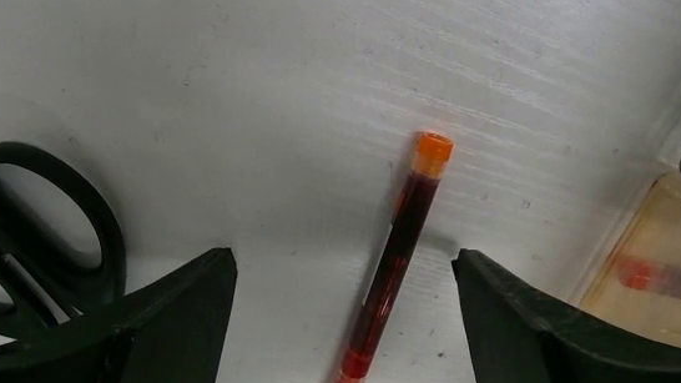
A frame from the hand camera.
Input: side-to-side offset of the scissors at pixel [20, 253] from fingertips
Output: Left 9.4 centimetres
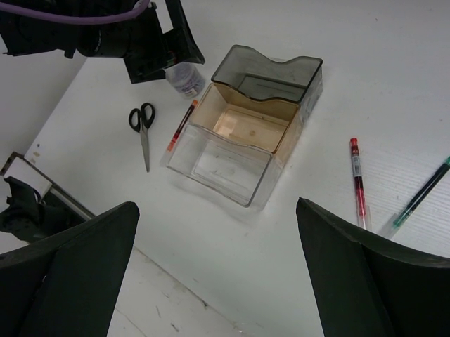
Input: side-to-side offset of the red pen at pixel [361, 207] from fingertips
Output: Right 18.3 centimetres
